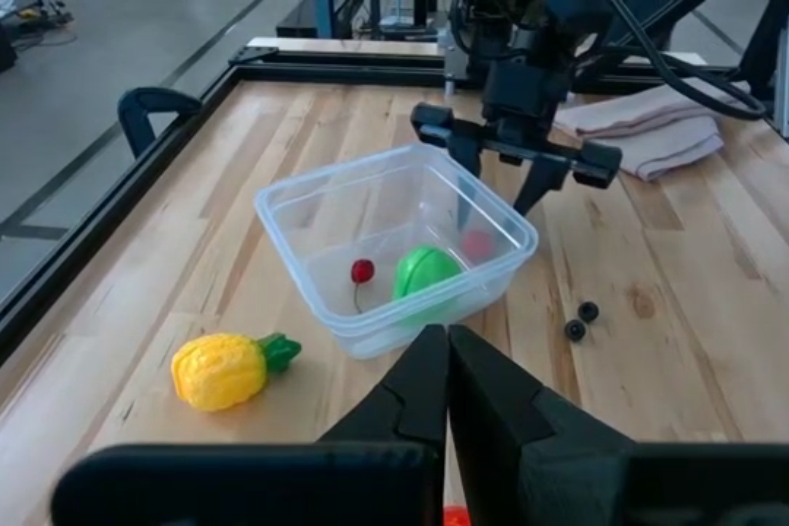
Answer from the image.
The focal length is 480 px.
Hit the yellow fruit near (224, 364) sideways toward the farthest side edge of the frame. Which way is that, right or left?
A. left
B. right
B. right
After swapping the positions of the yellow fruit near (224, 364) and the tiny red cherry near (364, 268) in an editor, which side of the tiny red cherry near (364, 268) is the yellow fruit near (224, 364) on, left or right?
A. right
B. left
A. right
